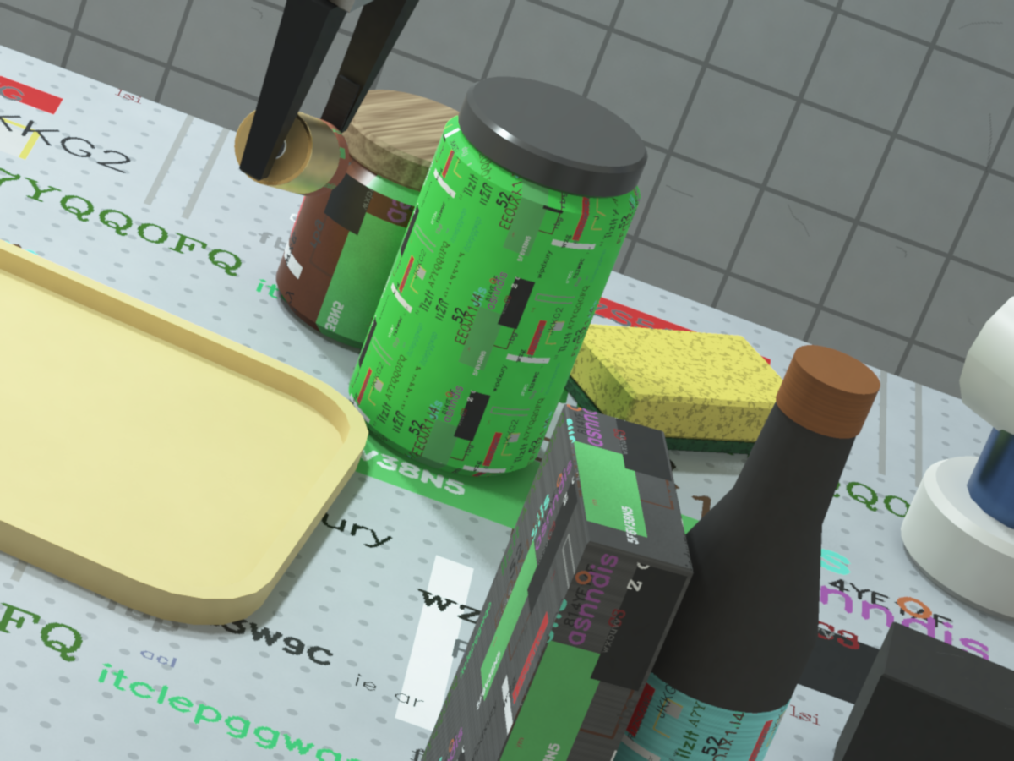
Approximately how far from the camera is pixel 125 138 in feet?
5.82

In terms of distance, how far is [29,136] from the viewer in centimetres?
173.7

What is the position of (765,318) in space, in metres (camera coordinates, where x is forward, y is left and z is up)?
(2.010, -0.137, 0.033)

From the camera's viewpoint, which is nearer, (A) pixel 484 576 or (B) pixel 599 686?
(B) pixel 599 686

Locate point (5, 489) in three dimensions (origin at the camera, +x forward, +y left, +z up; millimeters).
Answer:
(1443, 191, -42)

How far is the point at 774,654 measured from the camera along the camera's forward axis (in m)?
1.25

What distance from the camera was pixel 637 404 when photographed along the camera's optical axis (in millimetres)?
1656

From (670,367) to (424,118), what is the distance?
0.516ft

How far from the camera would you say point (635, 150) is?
1559mm

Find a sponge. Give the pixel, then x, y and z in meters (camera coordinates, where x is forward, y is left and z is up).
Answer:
(677,385), at (1.678, -0.076, -0.002)

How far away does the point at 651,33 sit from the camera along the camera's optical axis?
1.95 meters

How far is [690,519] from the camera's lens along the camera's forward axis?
162.9 centimetres

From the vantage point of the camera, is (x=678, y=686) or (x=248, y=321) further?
(x=248, y=321)

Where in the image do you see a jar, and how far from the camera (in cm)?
[498,276], 154.3 cm

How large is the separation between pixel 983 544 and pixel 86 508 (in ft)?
1.35

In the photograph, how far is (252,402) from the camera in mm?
1576

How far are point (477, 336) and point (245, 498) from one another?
0.407 feet

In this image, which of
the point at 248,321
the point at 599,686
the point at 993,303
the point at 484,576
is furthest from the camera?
the point at 993,303

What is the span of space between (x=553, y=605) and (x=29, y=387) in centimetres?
37.1
